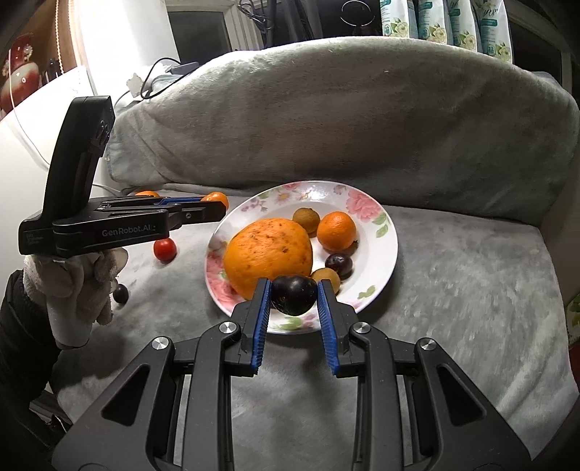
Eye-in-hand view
Query: How far are point <245, 39> and point <252, 65> from each other?
a. 63.2 cm
b. 88.5 cm
Result: b.
Query: How far are the dark fruit located at <120, 293> and the cherry tomato located at <165, 249> from each other?
a. 5.4 cm
b. 8.7 cm
Result: b.
Query: How far are the dark plum located at <293, 293> and the grey blanket located at <471, 290> from each other?
a. 26.0 cm
b. 16.8 cm
Result: b.
Query: How far are point <466, 183> and point <185, 207> from each other?
a. 28.1 cm
b. 16.0 cm
Result: a.
